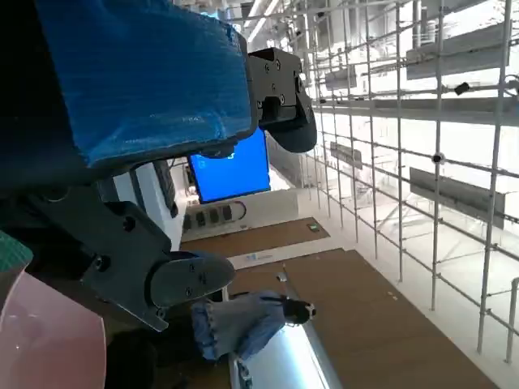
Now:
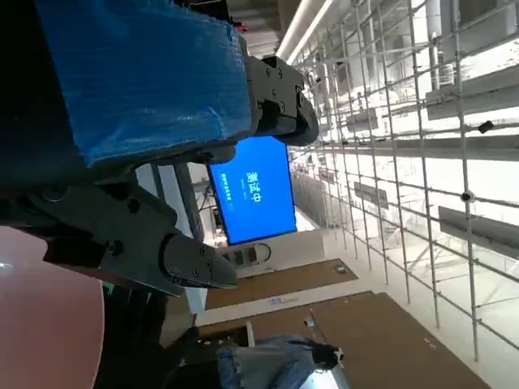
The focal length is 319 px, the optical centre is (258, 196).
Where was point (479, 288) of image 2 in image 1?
[441, 245]
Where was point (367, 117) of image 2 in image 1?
[346, 74]
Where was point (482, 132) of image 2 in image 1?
[458, 94]
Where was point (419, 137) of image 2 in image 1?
[397, 97]
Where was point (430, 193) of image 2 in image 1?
[403, 154]
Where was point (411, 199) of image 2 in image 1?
[385, 160]
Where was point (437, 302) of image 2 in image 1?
[402, 258]
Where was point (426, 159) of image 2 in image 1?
[402, 120]
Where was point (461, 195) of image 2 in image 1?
[432, 157]
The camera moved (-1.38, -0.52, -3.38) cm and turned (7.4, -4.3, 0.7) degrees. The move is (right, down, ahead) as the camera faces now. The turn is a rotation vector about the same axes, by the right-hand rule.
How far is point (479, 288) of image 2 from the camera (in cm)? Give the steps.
Match in image 1: (441, 245)
Lens distortion: small
Without the rotation = (441, 245) rotated by (-7.4, 4.3, -0.7) degrees = (481, 289)
Parallax in x = 481 - 479 = 2 px, too small to triangulate
Depth ≈ 306.9 cm
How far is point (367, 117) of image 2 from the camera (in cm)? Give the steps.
Match in image 1: (346, 74)
Lens distortion: small
Without the rotation = (346, 74) rotated by (-7.4, 4.3, -0.7) degrees = (367, 116)
Parallax in y = 116 - 117 = -1 px, too small to triangulate
Depth ≈ 413.9 cm
